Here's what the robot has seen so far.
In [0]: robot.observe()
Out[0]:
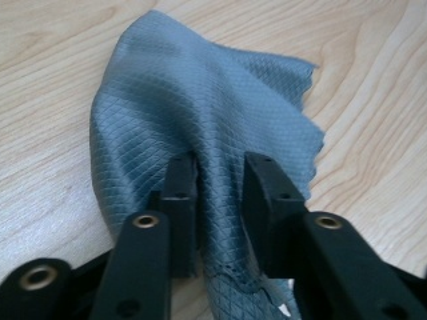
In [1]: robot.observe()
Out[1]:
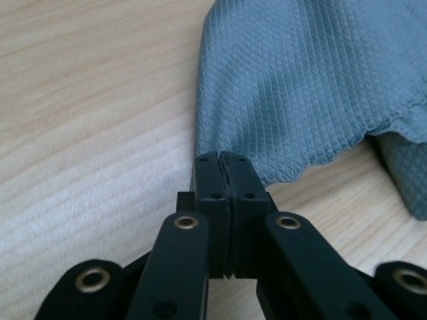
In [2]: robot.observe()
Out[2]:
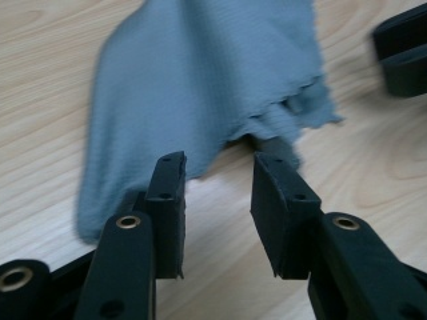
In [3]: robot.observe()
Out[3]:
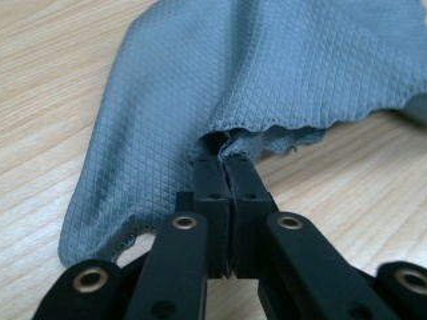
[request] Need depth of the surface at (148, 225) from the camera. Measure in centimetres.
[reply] 9.3
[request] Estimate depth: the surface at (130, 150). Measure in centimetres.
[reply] 10.0
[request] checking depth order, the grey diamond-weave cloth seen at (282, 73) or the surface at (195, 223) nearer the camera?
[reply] surface at (195, 223)
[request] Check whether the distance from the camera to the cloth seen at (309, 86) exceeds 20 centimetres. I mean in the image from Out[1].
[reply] no
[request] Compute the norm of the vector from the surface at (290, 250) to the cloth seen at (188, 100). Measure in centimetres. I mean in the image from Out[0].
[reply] 5.6
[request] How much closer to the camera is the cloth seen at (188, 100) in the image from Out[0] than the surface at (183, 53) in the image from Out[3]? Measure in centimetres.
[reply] 2.6
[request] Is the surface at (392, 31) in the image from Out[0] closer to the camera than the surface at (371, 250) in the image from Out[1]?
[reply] no
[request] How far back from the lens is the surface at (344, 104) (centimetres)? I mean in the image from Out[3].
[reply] 10.2
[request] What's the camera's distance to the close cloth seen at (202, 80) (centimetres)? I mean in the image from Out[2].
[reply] 15.5
